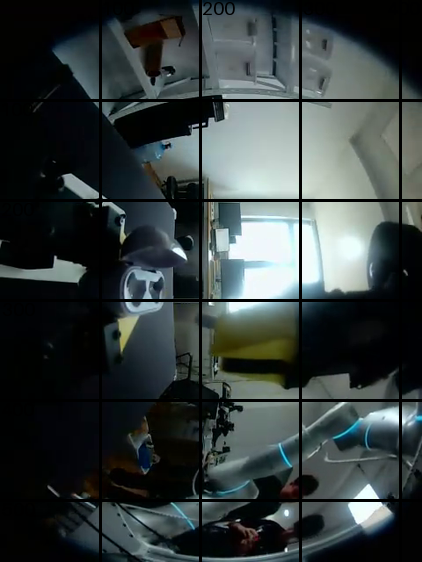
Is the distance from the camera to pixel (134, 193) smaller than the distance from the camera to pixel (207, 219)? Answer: yes
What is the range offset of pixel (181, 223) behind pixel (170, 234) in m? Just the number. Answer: 2.02
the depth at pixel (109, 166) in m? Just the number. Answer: 0.27
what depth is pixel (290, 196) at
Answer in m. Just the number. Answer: 2.62
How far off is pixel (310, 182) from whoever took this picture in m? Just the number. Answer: 2.15
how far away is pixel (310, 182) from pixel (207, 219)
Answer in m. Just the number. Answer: 1.77
